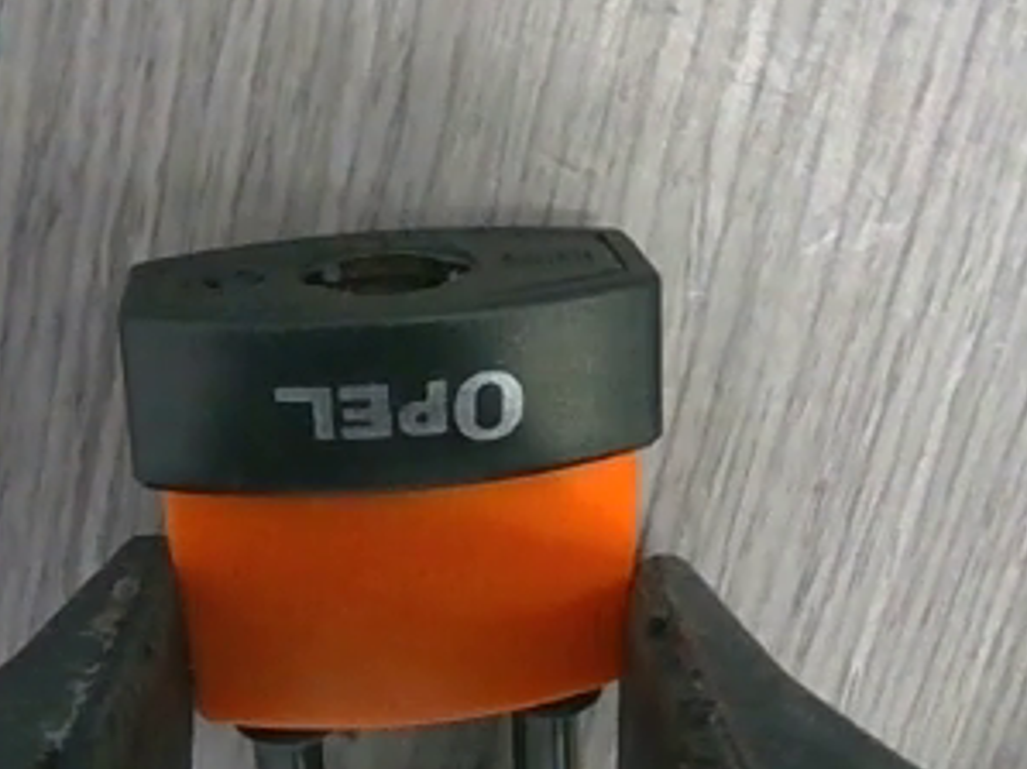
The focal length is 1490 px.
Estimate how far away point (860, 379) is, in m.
0.15
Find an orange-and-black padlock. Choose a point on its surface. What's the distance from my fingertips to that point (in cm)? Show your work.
Where the fingertips would meet: at (390, 589), depth ≈ 14.9 cm
Orange-and-black padlock: at (389, 386), depth ≈ 11.7 cm
Ahead = object depth - fingertip depth = 11.7 - 14.9 = -3.2 cm
Right of the fingertips ≈ 0.0 cm
Down from the fingertips ≈ -2.0 cm
Distance = sqrt(ahead^2 + right^2 + down^2) = sqrt((-3.2)^2 + 0.0^2 + (-2.0)^2) = 3.8 cm
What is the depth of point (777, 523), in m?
0.15
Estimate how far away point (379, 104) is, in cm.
13.7
